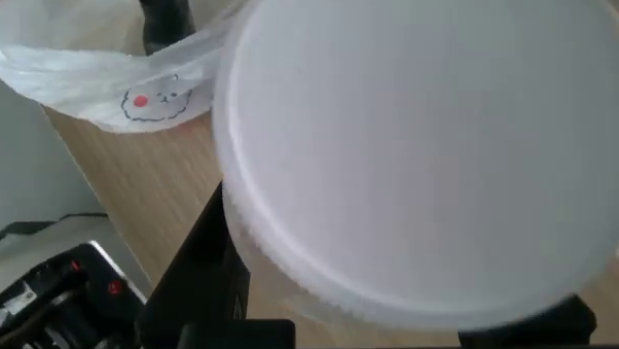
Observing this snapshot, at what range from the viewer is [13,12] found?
11.73 inches

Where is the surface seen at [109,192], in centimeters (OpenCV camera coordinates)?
(-20.2, 1.8, 33.7)

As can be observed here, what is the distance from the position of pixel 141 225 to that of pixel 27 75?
0.160 metres

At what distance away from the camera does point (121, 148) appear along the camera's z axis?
13.86 inches

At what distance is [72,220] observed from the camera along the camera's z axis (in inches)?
36.01

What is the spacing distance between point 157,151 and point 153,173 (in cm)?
2.4

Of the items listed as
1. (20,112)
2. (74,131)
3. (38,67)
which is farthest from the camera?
(20,112)

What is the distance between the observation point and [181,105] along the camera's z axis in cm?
35.0

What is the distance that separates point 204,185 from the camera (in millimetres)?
357

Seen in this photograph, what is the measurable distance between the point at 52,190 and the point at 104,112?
0.827m

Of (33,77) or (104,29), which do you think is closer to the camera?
(33,77)

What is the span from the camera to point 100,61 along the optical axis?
10.56 inches

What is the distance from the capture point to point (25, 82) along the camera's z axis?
28.4 cm

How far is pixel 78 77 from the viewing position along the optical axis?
10.95 inches

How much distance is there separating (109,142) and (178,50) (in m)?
0.134

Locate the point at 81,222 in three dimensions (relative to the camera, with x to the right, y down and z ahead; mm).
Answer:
(-622, 132, 908)
